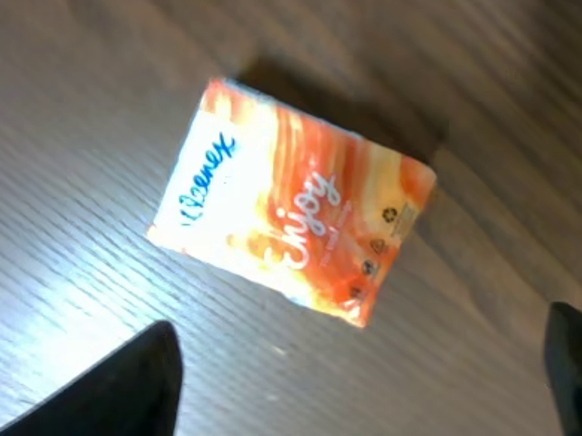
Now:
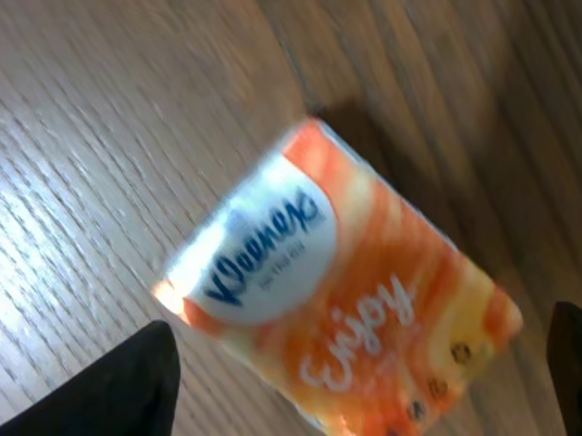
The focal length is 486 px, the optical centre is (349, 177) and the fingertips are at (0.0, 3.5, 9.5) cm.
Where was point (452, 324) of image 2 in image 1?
[376, 195]
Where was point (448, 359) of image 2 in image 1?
[381, 222]
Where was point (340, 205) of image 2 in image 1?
[251, 131]
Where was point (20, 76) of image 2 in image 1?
[24, 126]
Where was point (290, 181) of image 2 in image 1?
[211, 127]
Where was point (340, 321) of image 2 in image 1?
[285, 216]
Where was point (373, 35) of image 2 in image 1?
[257, 5]
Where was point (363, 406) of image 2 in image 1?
[325, 275]
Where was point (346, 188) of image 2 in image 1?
[252, 118]
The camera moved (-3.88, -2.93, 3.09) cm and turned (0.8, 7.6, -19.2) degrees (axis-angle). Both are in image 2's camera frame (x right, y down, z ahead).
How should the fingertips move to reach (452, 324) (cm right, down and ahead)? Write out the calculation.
In image 1: (376, 195)
Lens distortion: small
Without the rotation = (376, 195) rotated by (-0.8, -7.6, 19.2) degrees = (304, 199)
Parallax in x = 304 - 452 = -148 px
Pixels from centre = 304 - 349 = -45 px
Depth = (focal length * move right - pixels from centre * move ahead) / parallax = (486 * (-3.88) - (-45) * 3.09) / (-148) = (-1885.68 - (-139.05)) / (-148) = -1746.63 / (-148) = 11.8 cm
Right of the camera = (x - centre x) * depth / focal length = (452 - 349) * 11.8 / 486 = 2.5 cm
Down from the camera = (y - centre y) * depth / focal length = (324 - 177) * 11.8 / 486 = 3.6 cm
From the fingertips = (right, down, depth) - fingertips = (2.5, 3.6, 11.8) - (0.0, 3.5, 9.5) = (2.5, 0.1, 2.3) cm
If I closed now, would that point be between the fingertips? no
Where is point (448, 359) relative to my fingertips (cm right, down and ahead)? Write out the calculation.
In image 1: (381, 222)
Lens distortion: small
Without the rotation = (381, 222) rotated by (-0.8, -7.6, 19.2) degrees = (300, 226)
Parallax in x = 300 - 448 = -148 px
Pixels from centre = 300 - 349 = -49 px
Depth = (focal length * move right - pixels from centre * move ahead) / parallax = (486 * (-3.88) - (-49) * 3.09) / (-148) = (-1885.68 - (-151.41)) / (-148) = -1734.27 / (-148) = 11.7 cm
Right of the camera = (x - centre x) * depth / focal length = (448 - 349) * 11.7 / 486 = 2.4 cm
Down from the camera = (y - centre y) * depth / focal length = (359 - 177) * 11.7 / 486 = 4.4 cm
From the fingertips = (right, down, depth) - fingertips = (2.4, 4.4, 11.7) - (0.0, 3.5, 9.5) = (2.4, 0.9, 2.2) cm
If I closed now, would that point be between the fingertips? no
